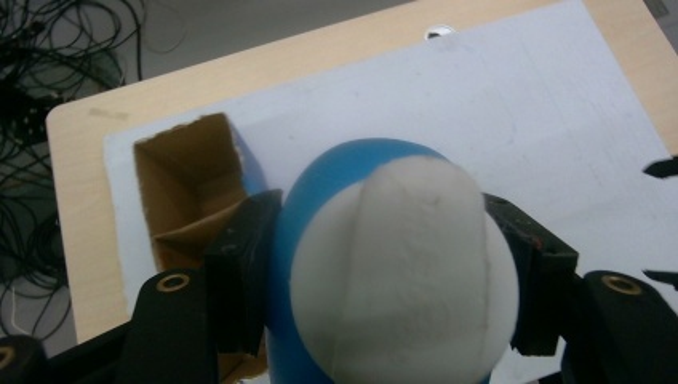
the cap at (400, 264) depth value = 5.7 cm
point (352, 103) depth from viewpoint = 52.9 cm
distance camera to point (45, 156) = 116.0 cm
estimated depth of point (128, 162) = 51.7 cm
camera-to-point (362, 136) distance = 51.6 cm
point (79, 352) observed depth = 6.2 cm
